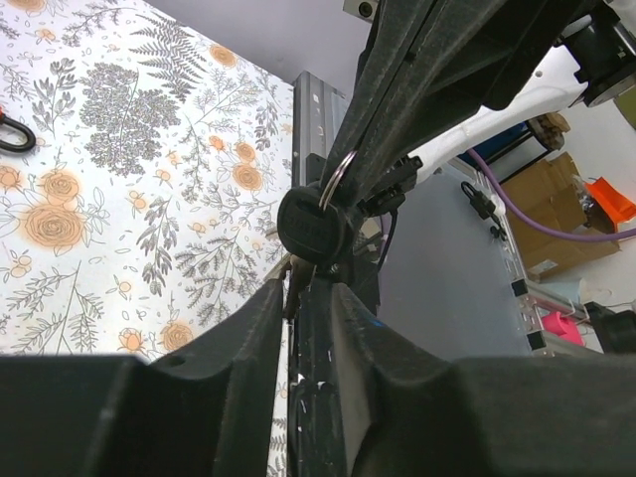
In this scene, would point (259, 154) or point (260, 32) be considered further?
point (260, 32)

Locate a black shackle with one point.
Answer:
[10, 131]

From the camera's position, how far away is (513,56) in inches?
5.29

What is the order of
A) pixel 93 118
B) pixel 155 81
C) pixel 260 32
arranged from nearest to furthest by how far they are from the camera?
1. pixel 93 118
2. pixel 155 81
3. pixel 260 32

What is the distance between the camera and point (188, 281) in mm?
374

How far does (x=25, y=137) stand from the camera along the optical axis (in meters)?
0.34

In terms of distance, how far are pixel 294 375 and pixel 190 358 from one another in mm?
340

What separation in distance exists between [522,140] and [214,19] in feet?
7.24

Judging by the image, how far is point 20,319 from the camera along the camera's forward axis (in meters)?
0.28

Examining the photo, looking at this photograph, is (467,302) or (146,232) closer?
(146,232)

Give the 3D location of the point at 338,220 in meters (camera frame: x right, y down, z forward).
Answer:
(0.008, -0.006, 0.112)

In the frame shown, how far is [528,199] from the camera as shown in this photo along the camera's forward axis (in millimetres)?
2121

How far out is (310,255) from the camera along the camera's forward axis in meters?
0.12

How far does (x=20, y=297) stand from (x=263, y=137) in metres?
0.34

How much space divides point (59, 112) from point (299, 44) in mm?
386

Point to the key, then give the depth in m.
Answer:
[311, 231], 0.116 m

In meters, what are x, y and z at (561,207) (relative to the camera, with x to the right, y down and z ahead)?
(1.255, -0.174, 1.924)

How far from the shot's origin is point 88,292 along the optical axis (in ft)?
1.04

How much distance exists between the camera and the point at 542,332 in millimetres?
704
